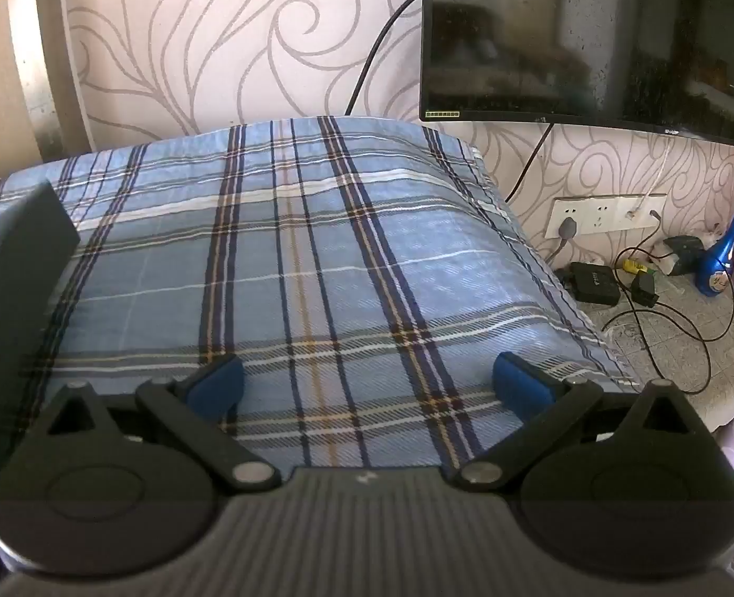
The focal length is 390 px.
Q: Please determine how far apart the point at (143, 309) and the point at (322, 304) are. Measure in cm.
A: 9.6 cm
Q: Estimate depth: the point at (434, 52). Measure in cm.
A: 35.8 cm
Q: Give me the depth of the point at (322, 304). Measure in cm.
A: 18.4 cm
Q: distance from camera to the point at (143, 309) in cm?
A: 18.0 cm
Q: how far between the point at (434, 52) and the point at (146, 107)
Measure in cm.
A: 37.1 cm
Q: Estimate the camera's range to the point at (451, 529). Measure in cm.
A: 4.6 cm
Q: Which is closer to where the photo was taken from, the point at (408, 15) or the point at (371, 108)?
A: the point at (408, 15)
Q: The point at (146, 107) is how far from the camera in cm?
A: 41.0 cm
